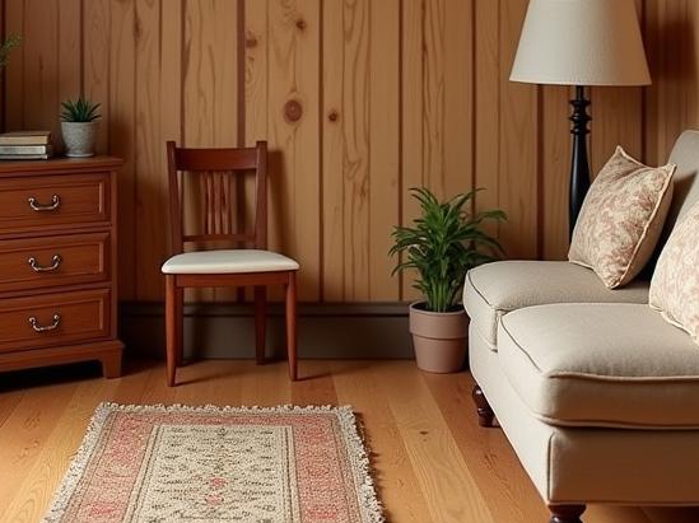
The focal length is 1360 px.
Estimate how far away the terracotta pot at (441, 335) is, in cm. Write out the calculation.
Edges: (438, 311), (438, 374)
Real size ~ 22.5 cm
Size in the image = 374 - 311 = 63 px
Distance from the camera = focal length * real size / size in the image = 1360 * 22.5 / 63 = 485.7 cm
